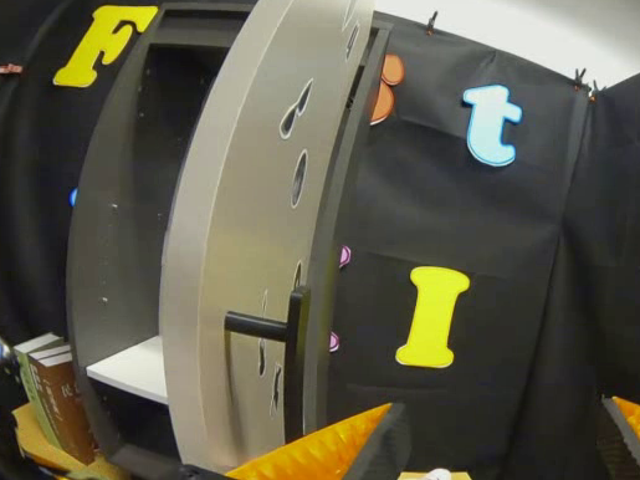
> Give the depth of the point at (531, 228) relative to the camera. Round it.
Approximately 1.07 metres.
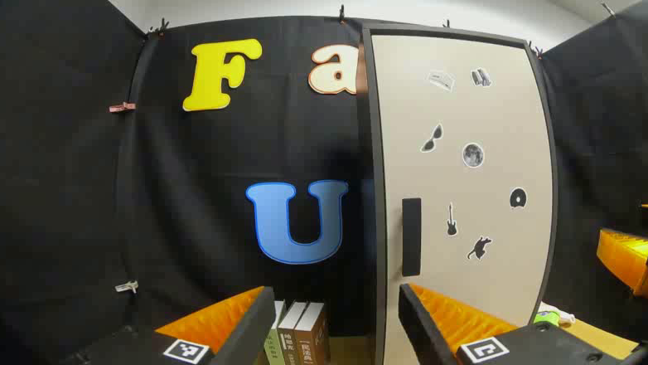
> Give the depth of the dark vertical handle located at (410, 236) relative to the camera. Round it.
Approximately 0.39 metres.
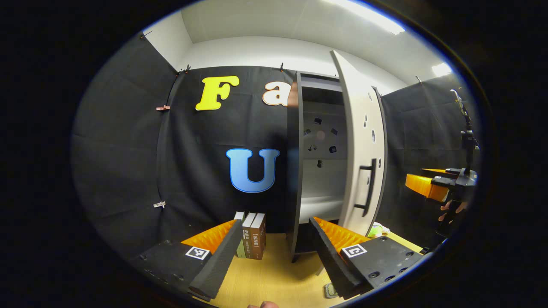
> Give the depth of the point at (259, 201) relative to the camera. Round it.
Approximately 0.83 metres.
